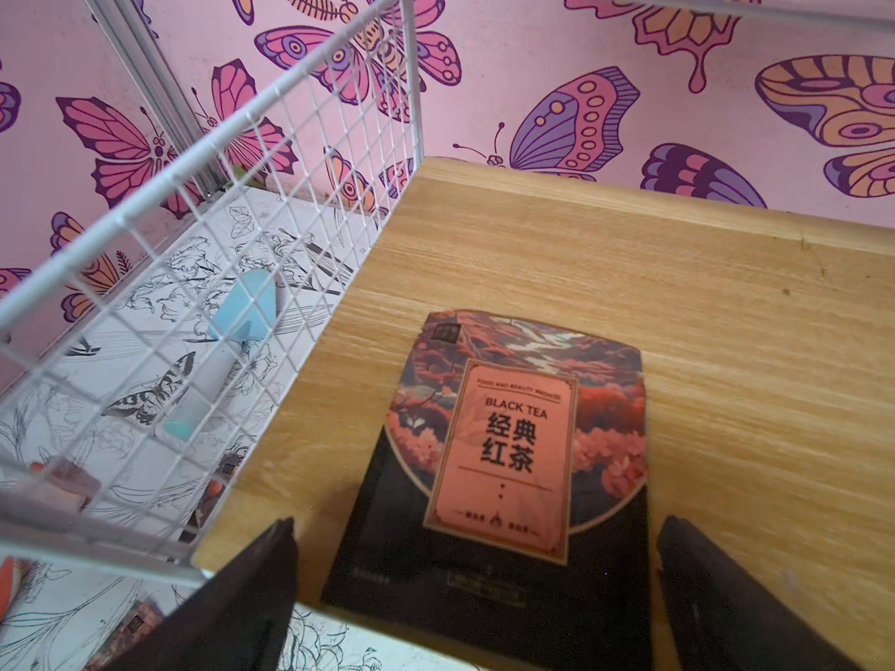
In this image, how far are the gripper's fingertips from the reddish-pink label at (500, 492) (mm)? Number only.
=> 13
